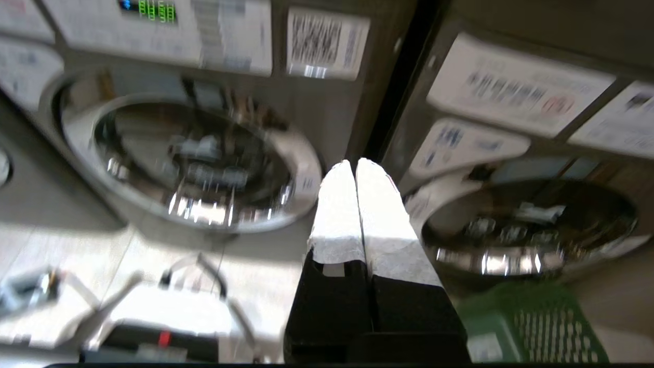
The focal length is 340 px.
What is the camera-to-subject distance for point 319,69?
18.48 inches

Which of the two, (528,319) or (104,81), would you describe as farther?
(528,319)

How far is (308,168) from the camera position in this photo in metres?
0.685

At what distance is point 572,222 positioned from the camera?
2.315 feet

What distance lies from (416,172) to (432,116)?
141 mm

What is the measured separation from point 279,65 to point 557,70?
0.344 m

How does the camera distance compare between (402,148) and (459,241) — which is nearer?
(402,148)

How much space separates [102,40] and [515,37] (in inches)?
20.20

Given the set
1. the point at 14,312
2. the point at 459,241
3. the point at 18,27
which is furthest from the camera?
the point at 14,312

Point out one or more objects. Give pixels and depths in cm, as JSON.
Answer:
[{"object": "floor", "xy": [149, 256], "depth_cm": 116.4}, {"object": "green laundry basket", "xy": [533, 321], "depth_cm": 109.8}]

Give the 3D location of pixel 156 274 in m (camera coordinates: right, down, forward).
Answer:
(-0.568, 0.299, 1.125)

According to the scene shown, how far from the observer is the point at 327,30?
0.417 meters

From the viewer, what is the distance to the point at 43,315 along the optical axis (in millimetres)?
1040

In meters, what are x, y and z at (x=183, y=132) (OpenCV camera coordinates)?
(-0.267, -0.097, 0.633)

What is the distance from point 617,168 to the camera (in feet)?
1.711

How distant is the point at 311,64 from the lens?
0.463 metres

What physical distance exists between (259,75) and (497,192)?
0.473m

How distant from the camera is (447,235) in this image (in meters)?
0.807
